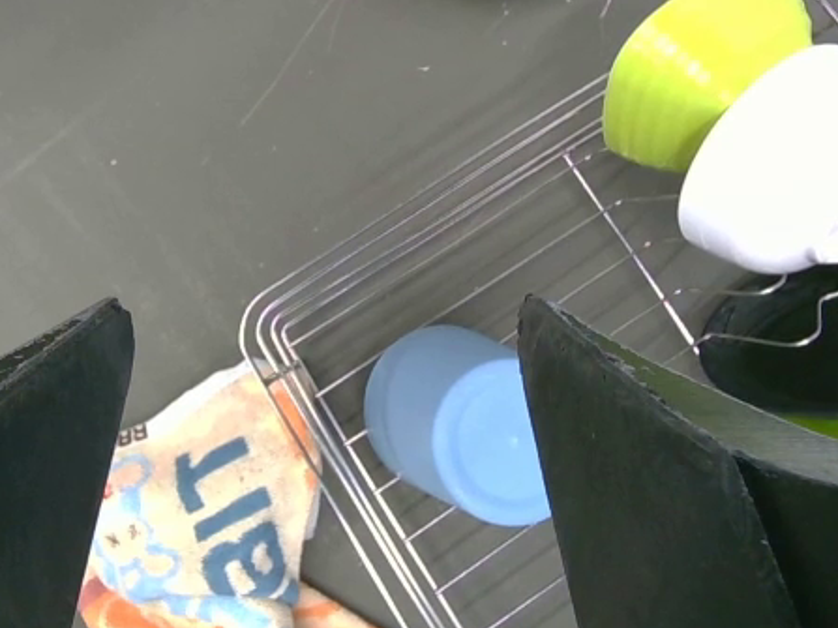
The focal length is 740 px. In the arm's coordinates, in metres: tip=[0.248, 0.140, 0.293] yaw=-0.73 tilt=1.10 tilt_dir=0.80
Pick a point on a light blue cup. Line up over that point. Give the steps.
Light blue cup: at (445, 398)
Where the gripper would land: (295, 356)
Offset right in the image ≈ 0.052 m
Offset up in the image ≈ -0.019 m
Image right, in the arm's axes = (cos(yaw), sin(yaw)) = (cos(-0.73), sin(-0.73)) = (0.745, -0.667)
Image up, in the arm's axes = (-sin(yaw), cos(yaw)) = (0.667, 0.745)
Move = offset right × image right + offset up × image up = 0.052 × (0.745, -0.667) + (-0.019) × (0.667, 0.745) = (0.026, -0.049) m
Target = tip + move = (0.248, 0.140) + (0.026, -0.049) = (0.274, 0.091) m
Distance to move = √(0.026² + (-0.049)²) = 0.055 m
Lined up before moving (within 0.02 m)? 0.055 ≥ 0.02, so no
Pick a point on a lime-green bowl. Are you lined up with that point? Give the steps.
Lime-green bowl: at (694, 55)
Where the gripper would land: (295, 356)
Offset right in the image ≈ 0.169 m
Offset up in the image ≈ 0.126 m
Image right, in the arm's axes = (cos(yaw), sin(yaw)) = (cos(-0.73), sin(-0.73)) = (0.745, -0.667)
Image up, in the arm's axes = (-sin(yaw), cos(yaw)) = (0.667, 0.745)
Move = offset right × image right + offset up × image up = 0.169 × (0.745, -0.667) + 0.126 × (0.667, 0.745) = (0.210, -0.019) m
Target = tip + move = (0.248, 0.140) + (0.210, -0.019) = (0.458, 0.121) m
Distance to move = √(0.210² + (-0.019)²) = 0.211 m
Lined up (within 0.02 m)? 0.211 ≥ 0.02, so no
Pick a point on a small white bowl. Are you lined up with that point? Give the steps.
Small white bowl: at (807, 167)
Where the gripper would land: (295, 356)
Offset right in the image ≈ 0.207 m
Offset up in the image ≈ 0.073 m
Image right, in the arm's axes = (cos(yaw), sin(yaw)) = (cos(-0.73), sin(-0.73)) = (0.745, -0.667)
Image up, in the arm's axes = (-sin(yaw), cos(yaw)) = (0.667, 0.745)
Move = offset right × image right + offset up × image up = 0.207 × (0.745, -0.667) + 0.073 × (0.667, 0.745) = (0.203, -0.084) m
Target = tip + move = (0.248, 0.140) + (0.203, -0.084) = (0.451, 0.056) m
Distance to move = √(0.203² + (-0.084)²) = 0.220 m
Lined up (within 0.02 m)? 0.220 ≥ 0.02, so no
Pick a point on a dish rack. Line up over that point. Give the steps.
Dish rack: at (550, 218)
Where the gripper would land: (295, 356)
Offset right in the image ≈ 0.153 m
Offset up in the image ≈ 0.083 m
Image right, in the arm's axes = (cos(yaw), sin(yaw)) = (cos(-0.73), sin(-0.73)) = (0.745, -0.667)
Image up, in the arm's axes = (-sin(yaw), cos(yaw)) = (0.667, 0.745)
Move = offset right × image right + offset up × image up = 0.153 × (0.745, -0.667) + 0.083 × (0.667, 0.745) = (0.169, -0.040) m
Target = tip + move = (0.248, 0.140) + (0.169, -0.040) = (0.417, 0.100) m
Distance to move = √(0.169² + (-0.040)²) = 0.174 m
Lined up before moving (within 0.02 m)? 0.174 ≥ 0.02, so no
